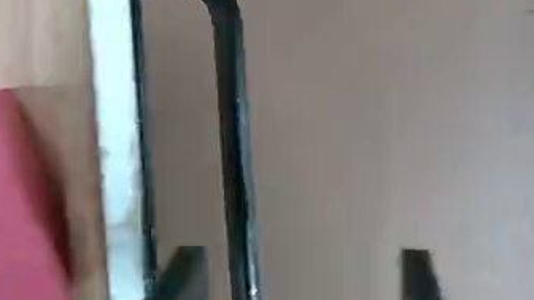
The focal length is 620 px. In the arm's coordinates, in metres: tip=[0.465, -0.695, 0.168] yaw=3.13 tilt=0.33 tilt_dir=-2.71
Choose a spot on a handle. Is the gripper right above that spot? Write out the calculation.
Handle: pixel (236, 162)
Going straight down, the gripper lands at: (230, 180)
Error right in the picture ≈ -0.011 m
Error up in the picture ≈ 0.023 m
Picture right, in the arm's axes = (cos(yaw), sin(yaw)) = (cos(3.13), sin(3.13)) = (-1.000, 0.012)
Picture up, in the arm's axes = (-sin(yaw), cos(yaw)) = (-0.012, -1.000)
Move = error right · picture right + error up · picture up = -0.011 · (-1.000, 0.012) + 0.023 · (-0.012, -1.000) = (0.011, -0.023) m
Goal = tip + move = (0.465, -0.695) + (0.011, -0.023) = (0.476, -0.718) m
Distance to move = √(0.011² + (-0.023)²) = 0.025 m
Lined up (within 0.02 m)? 0.025 ≥ 0.02, so no
